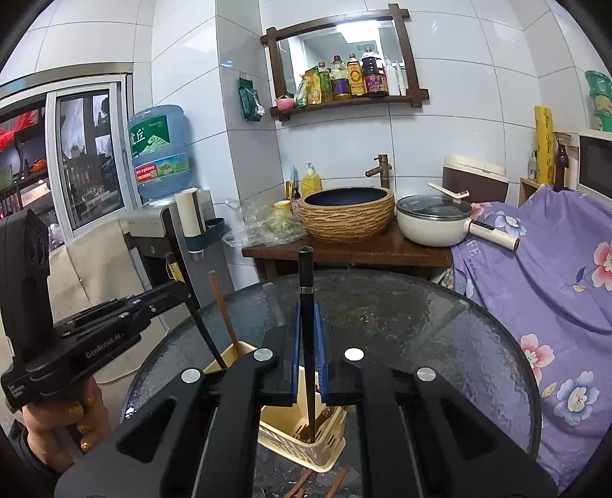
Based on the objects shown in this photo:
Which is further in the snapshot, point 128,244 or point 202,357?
point 128,244

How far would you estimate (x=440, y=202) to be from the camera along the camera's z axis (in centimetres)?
72.3

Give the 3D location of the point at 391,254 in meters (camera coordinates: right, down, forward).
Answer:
(0.273, 0.023, 0.720)

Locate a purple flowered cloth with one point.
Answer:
(555, 276)

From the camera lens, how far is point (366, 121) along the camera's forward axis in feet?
3.202

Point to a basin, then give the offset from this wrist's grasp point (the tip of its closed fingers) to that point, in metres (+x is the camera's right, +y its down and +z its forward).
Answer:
(346, 211), offset (0.134, -0.156, 0.630)

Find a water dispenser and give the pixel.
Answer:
(161, 153)

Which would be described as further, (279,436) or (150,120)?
(150,120)

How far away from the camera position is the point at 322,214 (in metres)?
0.795

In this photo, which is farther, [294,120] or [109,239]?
[294,120]

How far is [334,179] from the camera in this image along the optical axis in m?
1.159

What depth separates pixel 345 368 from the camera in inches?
2.92

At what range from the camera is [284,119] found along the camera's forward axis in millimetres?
1095

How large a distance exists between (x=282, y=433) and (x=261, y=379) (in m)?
0.126

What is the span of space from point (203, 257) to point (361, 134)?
2.951ft

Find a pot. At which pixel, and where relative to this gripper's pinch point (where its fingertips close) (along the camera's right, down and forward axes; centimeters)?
(434, 222), offset (39.4, -11.3, 51.3)

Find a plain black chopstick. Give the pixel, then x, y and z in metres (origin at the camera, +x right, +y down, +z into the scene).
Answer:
[306,276], at (0.001, 0.014, 0.118)

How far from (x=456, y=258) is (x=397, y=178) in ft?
1.769

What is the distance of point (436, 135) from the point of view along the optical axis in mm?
877

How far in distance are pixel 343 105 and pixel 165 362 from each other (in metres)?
1.160

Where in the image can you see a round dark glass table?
(421, 314)

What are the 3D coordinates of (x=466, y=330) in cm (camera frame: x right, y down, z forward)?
(32.7, 16.8, 37.4)

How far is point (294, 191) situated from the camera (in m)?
1.184
